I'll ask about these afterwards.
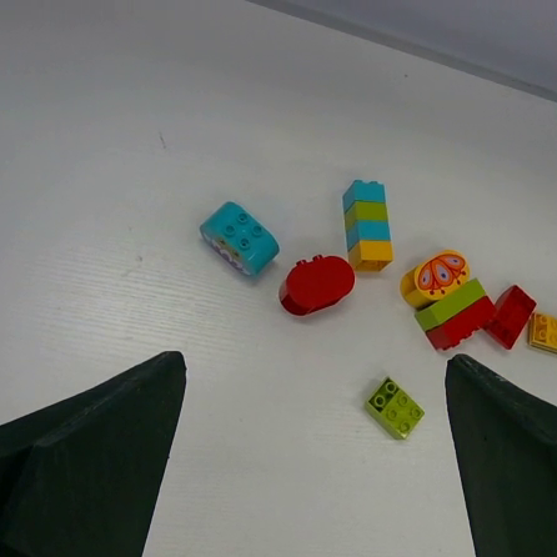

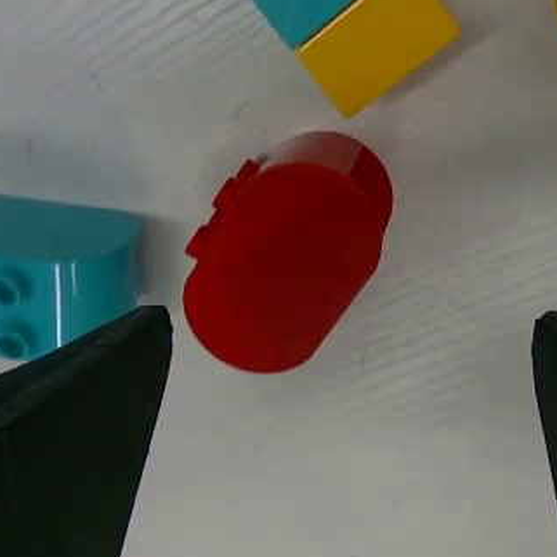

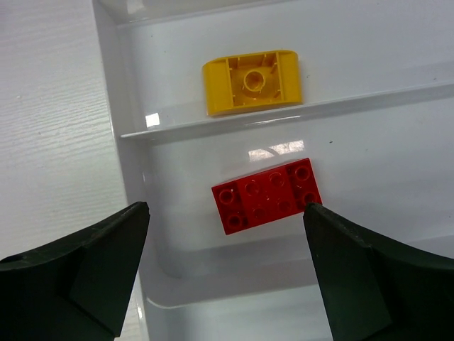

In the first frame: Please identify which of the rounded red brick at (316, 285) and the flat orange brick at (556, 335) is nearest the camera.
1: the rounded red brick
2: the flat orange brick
1: the rounded red brick
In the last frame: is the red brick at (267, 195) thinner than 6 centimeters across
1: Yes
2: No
1: Yes
